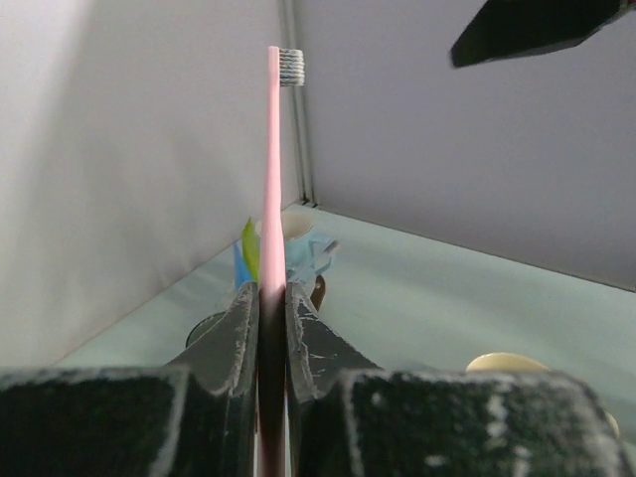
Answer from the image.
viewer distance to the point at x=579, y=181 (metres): 0.687
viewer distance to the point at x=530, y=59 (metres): 0.645
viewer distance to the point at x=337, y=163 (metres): 0.936
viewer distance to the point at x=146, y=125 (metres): 0.642
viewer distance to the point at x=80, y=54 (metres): 0.539
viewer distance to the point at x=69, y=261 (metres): 0.588
